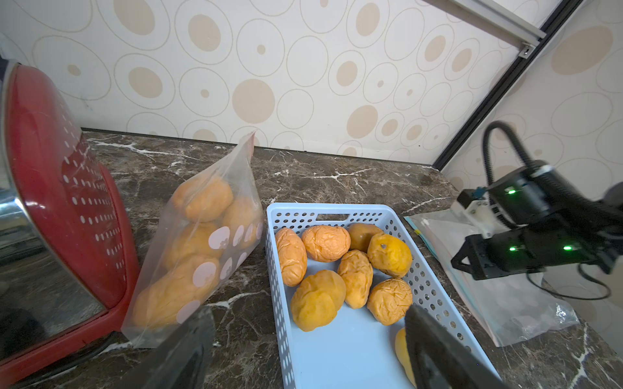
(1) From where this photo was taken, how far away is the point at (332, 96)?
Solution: The point at (332, 96) sits about 599 millimeters away.
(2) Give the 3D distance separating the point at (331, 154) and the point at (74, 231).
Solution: Around 631 millimeters.
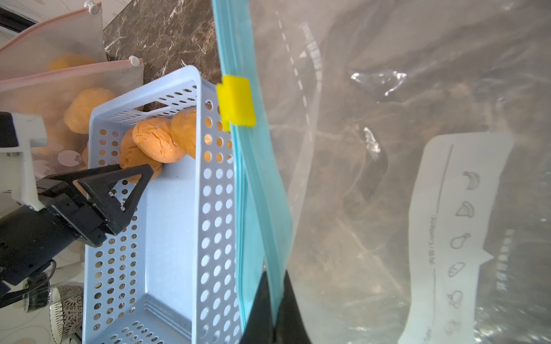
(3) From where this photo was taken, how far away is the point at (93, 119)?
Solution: The point at (93, 119) sits about 286 millimeters away.
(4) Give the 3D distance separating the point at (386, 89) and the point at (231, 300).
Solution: Around 231 millimeters.
